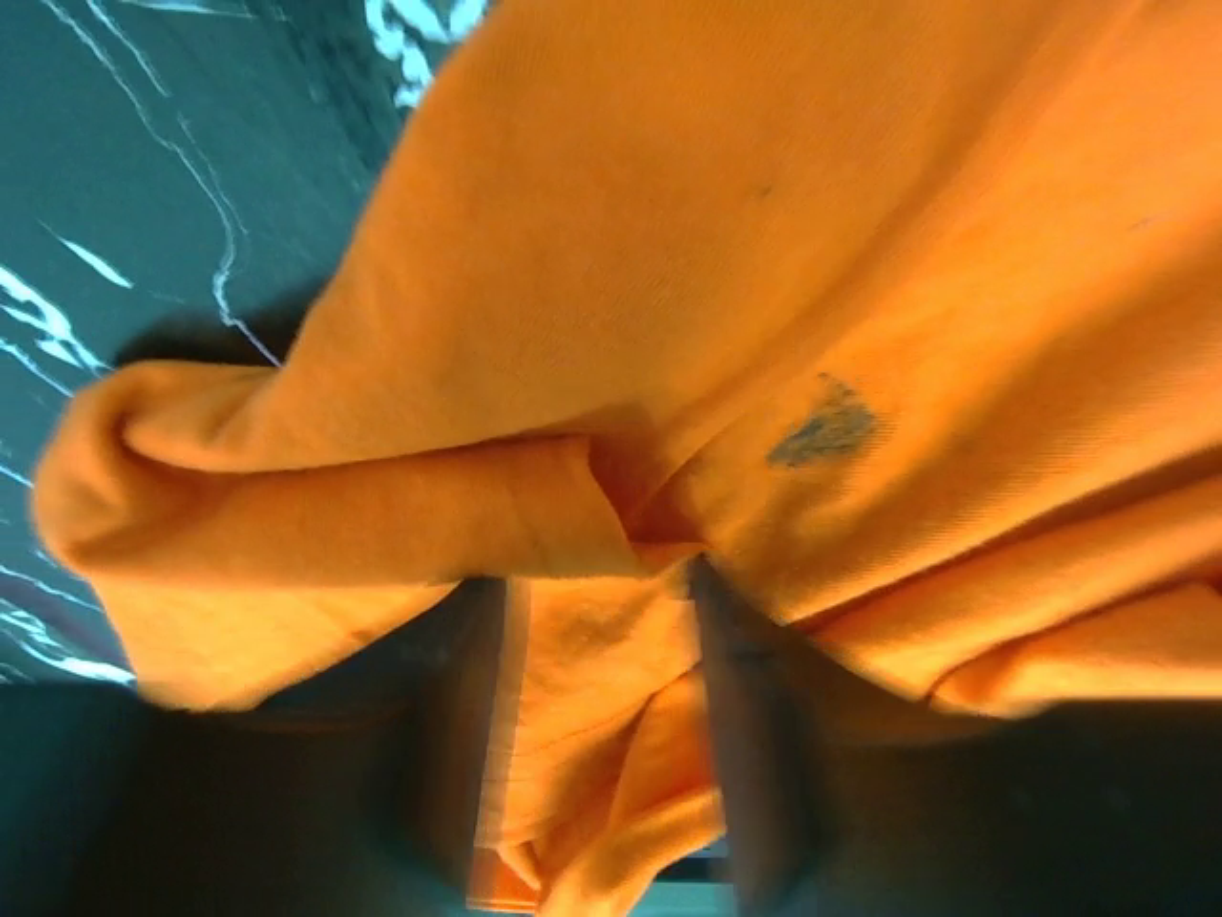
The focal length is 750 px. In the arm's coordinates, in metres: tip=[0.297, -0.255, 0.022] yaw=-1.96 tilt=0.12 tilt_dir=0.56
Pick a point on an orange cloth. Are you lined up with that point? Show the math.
Orange cloth: pixel (825, 295)
Where the gripper would land: (605, 552)
Gap right in the image ≈ 0.029 m
Gap up in the image ≈ 0.067 m
Image right, in the arm's axes = (cos(yaw), sin(yaw)) = (cos(-1.96), sin(-1.96)) = (-0.379, -0.925)
Image up, in the arm's axes = (-sin(yaw), cos(yaw)) = (0.925, -0.379)
Move = gap right × image right + gap up × image up = 0.029 × (-0.379, -0.925) + 0.067 × (0.925, -0.379) = (0.051, -0.052) m
Target = tip + move = (0.297, -0.255) + (0.051, -0.052) = (0.348, -0.307) m
Length of the move = √(0.051² + (-0.052)²) = 0.073 m
Lined up (within 0.02 m)? 0.073 ≥ 0.02, so no
